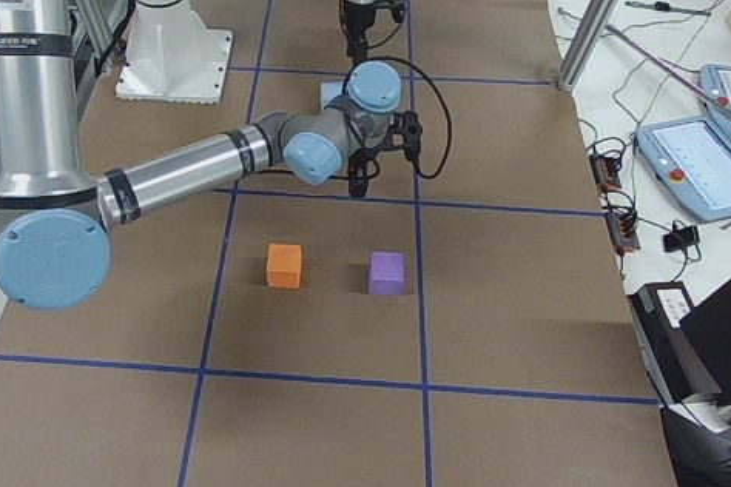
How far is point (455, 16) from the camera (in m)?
1.614
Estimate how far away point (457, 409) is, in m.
0.981
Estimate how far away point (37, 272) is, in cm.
59.3
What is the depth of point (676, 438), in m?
1.013
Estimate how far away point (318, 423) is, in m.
0.969
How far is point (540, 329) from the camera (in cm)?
106.7
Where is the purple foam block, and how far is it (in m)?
(387, 267), 1.073 m
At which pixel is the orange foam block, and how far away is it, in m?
(284, 262), 1.074 m
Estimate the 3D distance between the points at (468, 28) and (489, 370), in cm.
97.5
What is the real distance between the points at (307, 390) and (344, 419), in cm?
8.0
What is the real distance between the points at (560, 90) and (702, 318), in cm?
66.7
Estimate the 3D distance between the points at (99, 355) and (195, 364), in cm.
17.6
